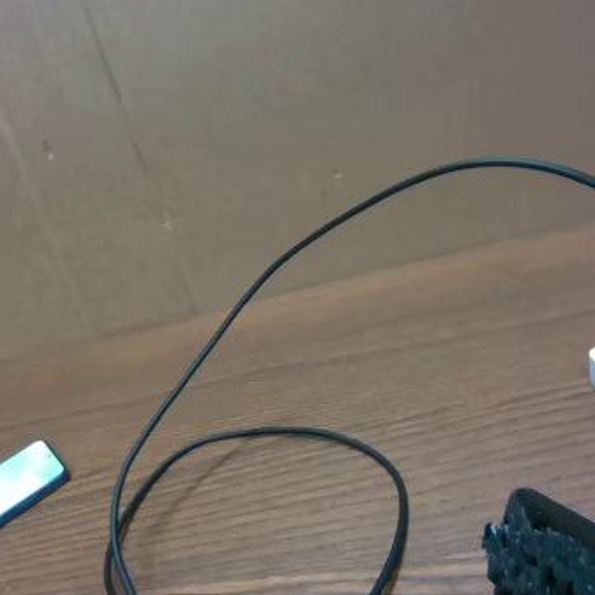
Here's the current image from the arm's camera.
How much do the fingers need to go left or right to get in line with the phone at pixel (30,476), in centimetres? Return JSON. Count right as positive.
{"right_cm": -16.6}

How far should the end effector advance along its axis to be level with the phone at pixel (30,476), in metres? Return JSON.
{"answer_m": 0.287}

